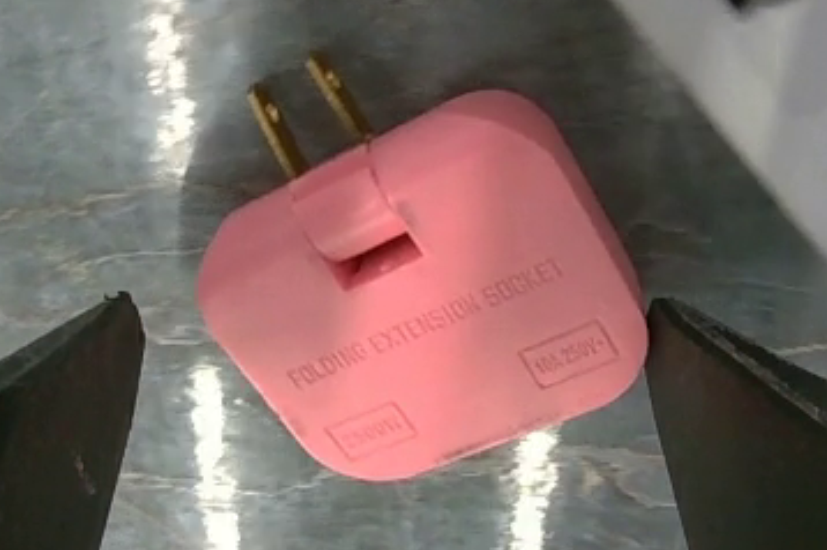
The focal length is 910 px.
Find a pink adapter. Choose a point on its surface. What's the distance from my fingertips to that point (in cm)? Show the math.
Where the fingertips would meet: pixel (391, 327), depth ≈ 14.9 cm
Pink adapter: pixel (430, 301), depth ≈ 13.5 cm
Forward = object depth - fingertip depth = 13.5 - 14.9 = -1.4 cm
Right of the fingertips ≈ 0.6 cm
Down from the fingertips ≈ -0.6 cm
Total distance = √(forward² + right² + down²) = √((-1.4)² + 0.6² + (-0.6)²) = 1.6 cm
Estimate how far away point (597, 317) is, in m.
0.135
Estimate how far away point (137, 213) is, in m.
0.161
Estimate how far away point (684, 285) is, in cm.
15.5
